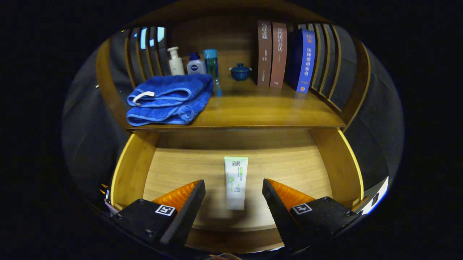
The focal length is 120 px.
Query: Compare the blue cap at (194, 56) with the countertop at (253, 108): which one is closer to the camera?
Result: the countertop
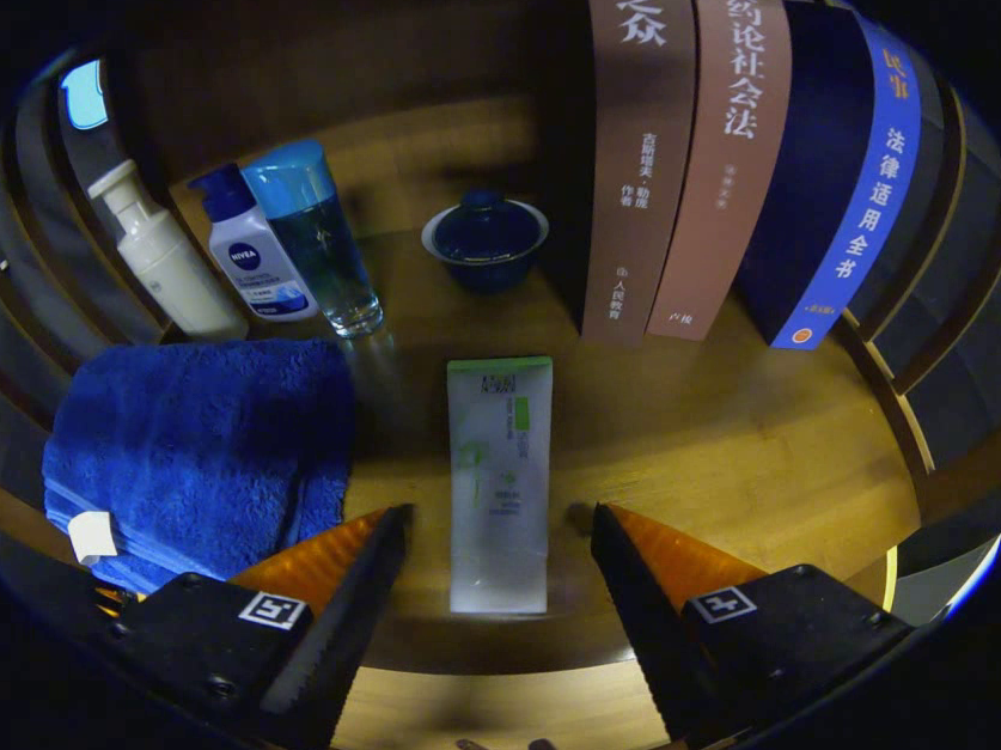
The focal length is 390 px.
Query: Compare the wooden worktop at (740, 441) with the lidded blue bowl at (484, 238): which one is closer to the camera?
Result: the wooden worktop
